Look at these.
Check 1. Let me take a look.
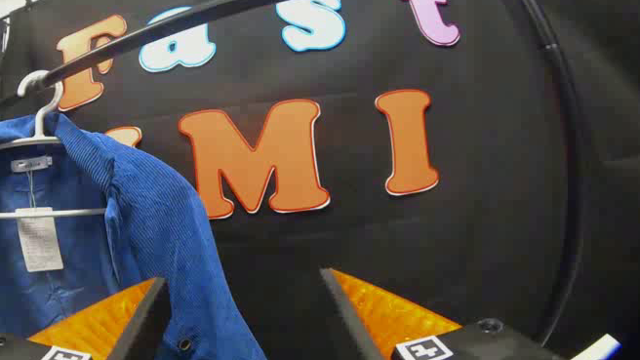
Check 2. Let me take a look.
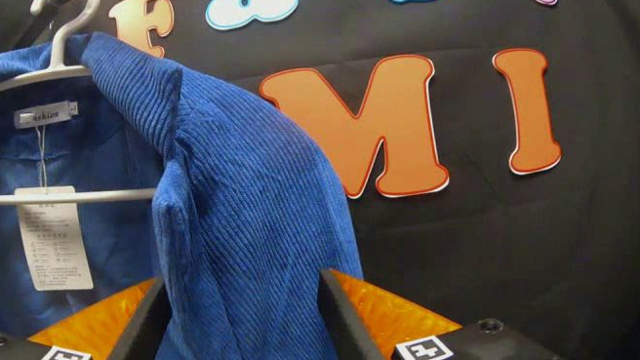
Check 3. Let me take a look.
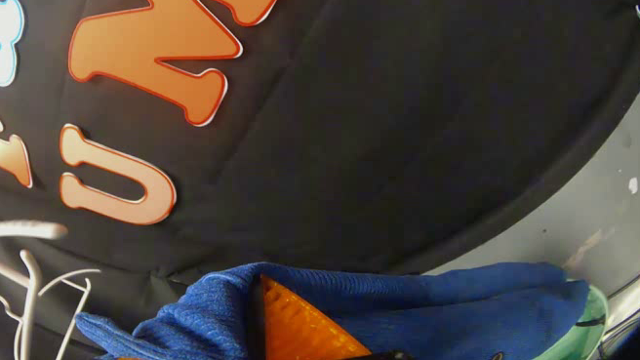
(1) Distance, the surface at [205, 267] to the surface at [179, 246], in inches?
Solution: Approximately 5.0 inches.
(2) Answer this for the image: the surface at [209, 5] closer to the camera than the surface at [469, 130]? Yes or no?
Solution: Yes.
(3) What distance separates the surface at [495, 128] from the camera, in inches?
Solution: Approximately 27.6 inches.
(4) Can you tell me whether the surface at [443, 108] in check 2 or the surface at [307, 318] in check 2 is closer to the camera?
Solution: The surface at [307, 318] in check 2.
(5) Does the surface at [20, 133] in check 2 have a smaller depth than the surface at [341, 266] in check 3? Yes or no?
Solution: Yes.
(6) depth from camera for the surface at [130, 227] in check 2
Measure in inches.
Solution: Approximately 8.3 inches.
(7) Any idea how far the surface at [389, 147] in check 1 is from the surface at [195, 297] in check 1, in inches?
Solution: Approximately 26.2 inches.
